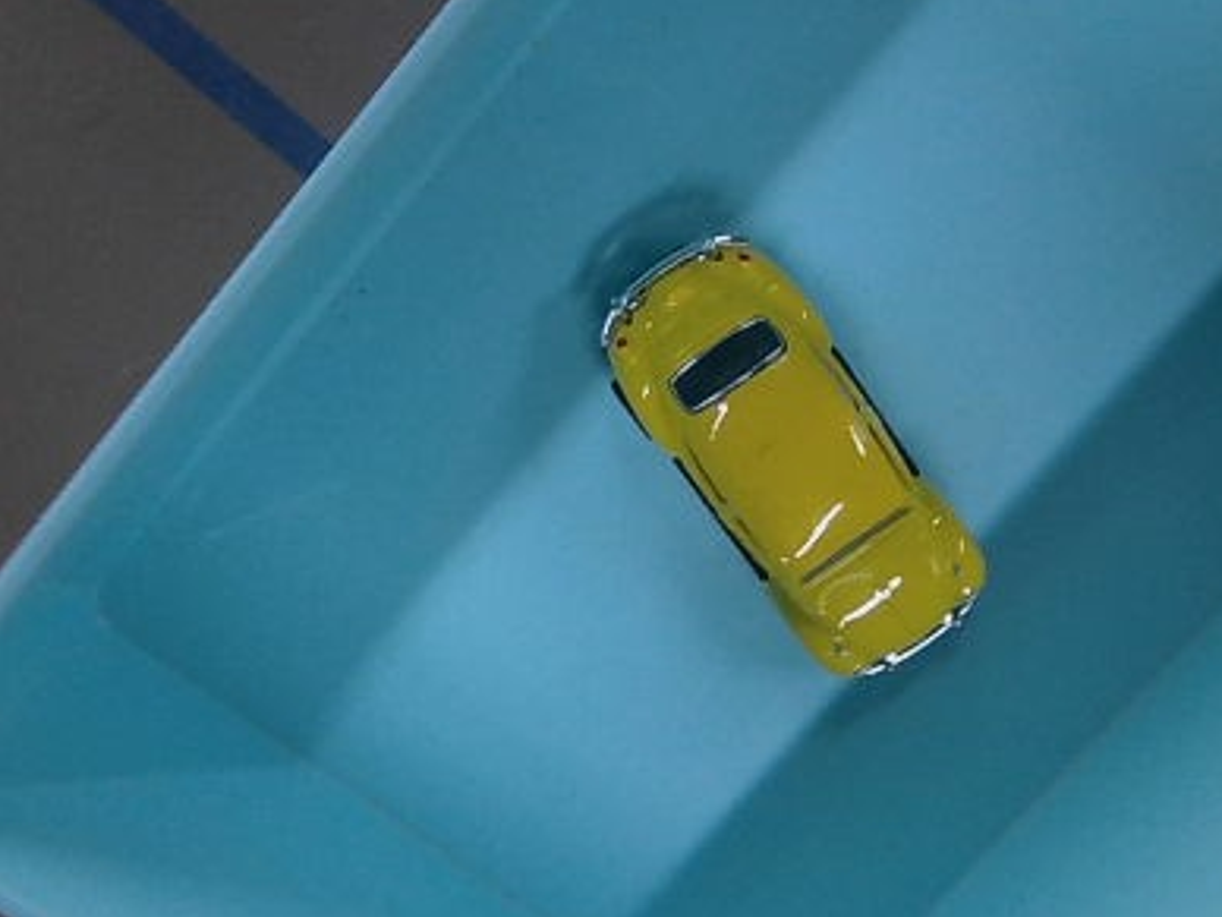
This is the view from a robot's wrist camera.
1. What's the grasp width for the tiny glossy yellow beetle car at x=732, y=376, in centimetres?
4.2 cm
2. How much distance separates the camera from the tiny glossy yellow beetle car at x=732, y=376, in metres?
0.311 m
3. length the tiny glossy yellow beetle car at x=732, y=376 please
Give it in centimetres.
10.8 cm
